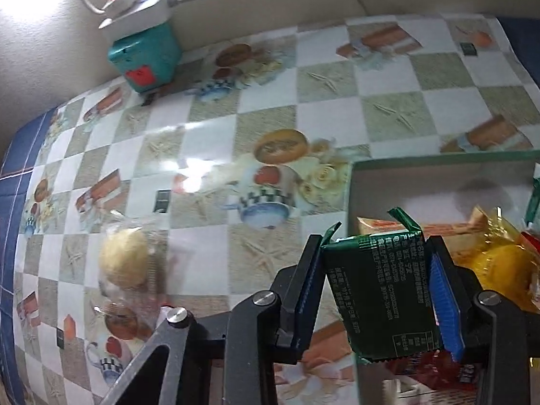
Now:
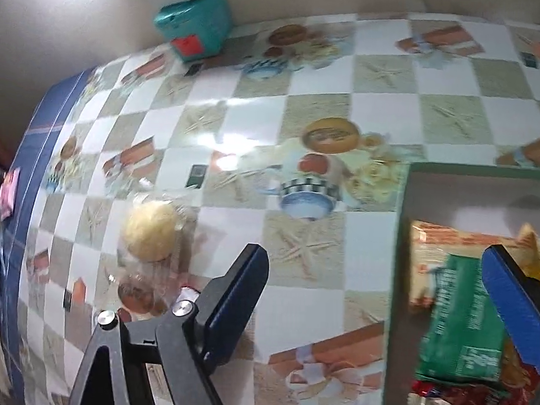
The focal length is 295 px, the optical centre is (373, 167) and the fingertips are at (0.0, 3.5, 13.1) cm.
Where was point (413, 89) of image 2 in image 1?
[355, 92]
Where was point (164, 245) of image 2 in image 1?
[140, 270]
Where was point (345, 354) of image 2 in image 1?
[319, 351]
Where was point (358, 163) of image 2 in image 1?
[308, 169]
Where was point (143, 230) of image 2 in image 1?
[119, 258]
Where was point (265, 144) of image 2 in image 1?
[221, 163]
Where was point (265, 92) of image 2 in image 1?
[217, 113]
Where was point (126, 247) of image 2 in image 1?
[106, 277]
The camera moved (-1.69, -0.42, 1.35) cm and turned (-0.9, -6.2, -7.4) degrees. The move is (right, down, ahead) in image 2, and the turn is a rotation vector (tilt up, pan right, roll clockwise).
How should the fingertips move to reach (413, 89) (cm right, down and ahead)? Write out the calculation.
Match in image 1: (355, 92)
Lens distortion: too large to triangulate
Estimated depth ≈ 29.4 cm
Right of the camera ≈ 4.2 cm
Down from the camera ≈ -8.1 cm
Offset = (right, down, depth) - fingertips = (4.2, -8.1, 29.4) - (0.0, 3.5, 13.1) = (4.2, -11.6, 16.3) cm
Would closing now pinch that exact spot? no
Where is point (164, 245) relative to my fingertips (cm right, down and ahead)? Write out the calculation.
Match in image 1: (140, 270)
Lens distortion: too large to triangulate
Estimated depth ≈ 19.0 cm
Right of the camera ≈ -17.0 cm
Down from the camera ≈ 6.3 cm
Offset = (right, down, depth) - fingertips = (-17.0, 6.3, 19.0) - (0.0, 3.5, 13.1) = (-17.0, 2.8, 5.9) cm
Would closing now pinch that exact spot? no
